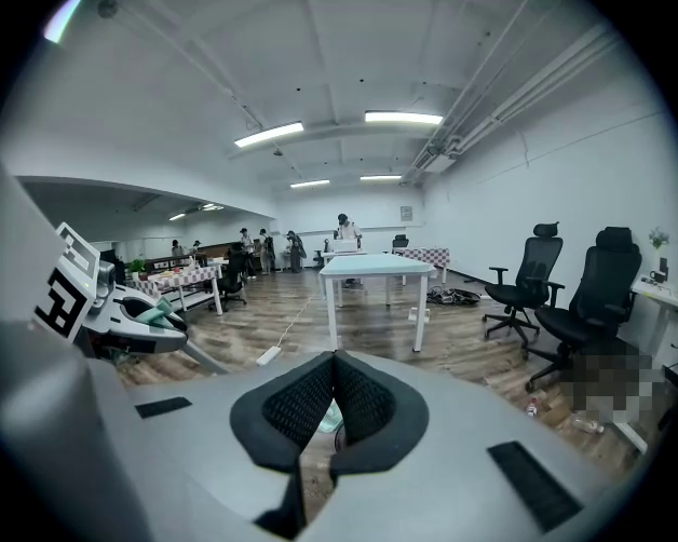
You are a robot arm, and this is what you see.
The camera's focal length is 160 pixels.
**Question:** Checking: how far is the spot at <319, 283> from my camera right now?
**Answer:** Around 396.6 centimetres.

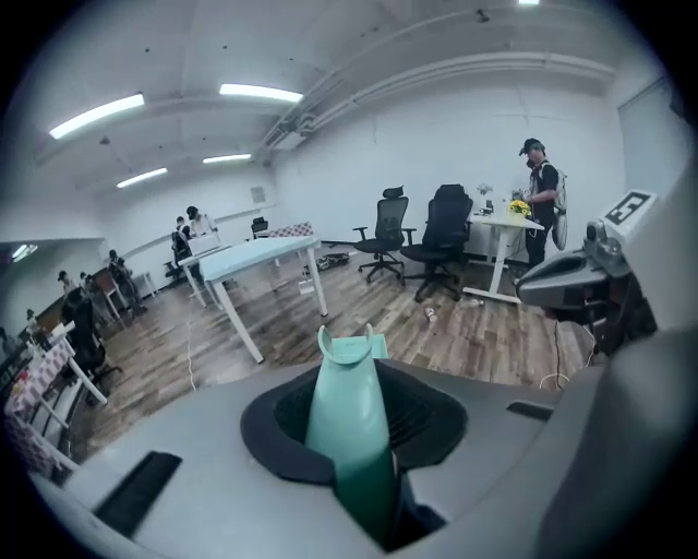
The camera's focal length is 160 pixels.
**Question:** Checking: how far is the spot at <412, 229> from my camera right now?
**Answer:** Around 172.2 centimetres.

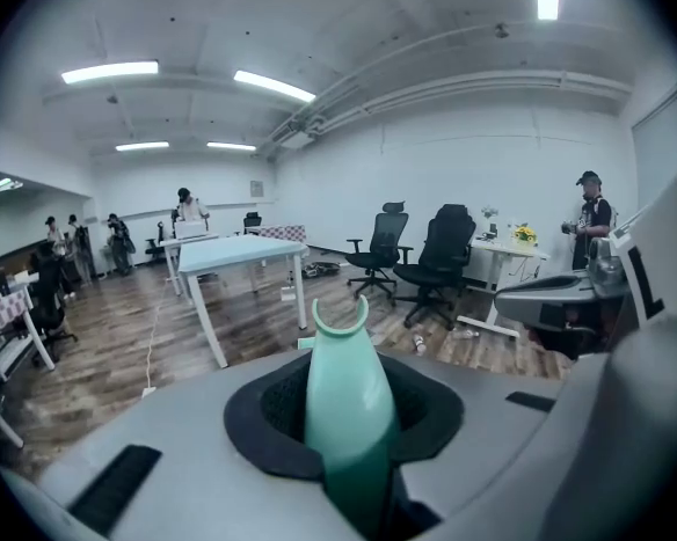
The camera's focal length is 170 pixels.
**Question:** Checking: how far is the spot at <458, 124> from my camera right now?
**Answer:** Around 179.8 centimetres.

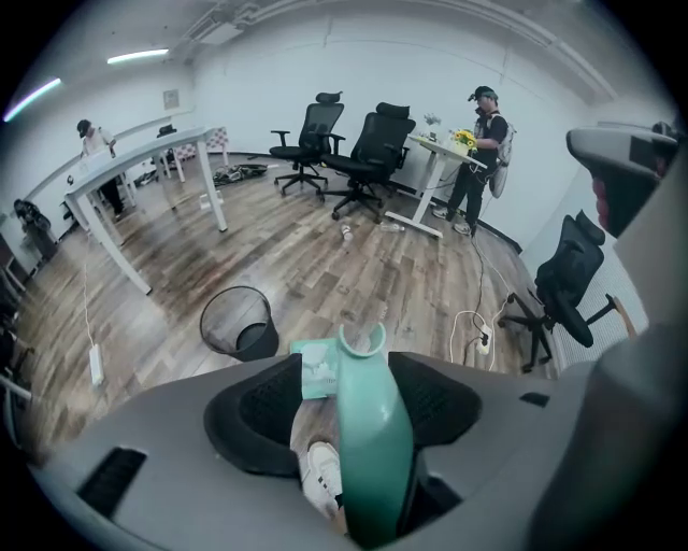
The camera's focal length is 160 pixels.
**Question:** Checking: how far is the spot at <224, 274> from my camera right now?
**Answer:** Around 83.1 centimetres.

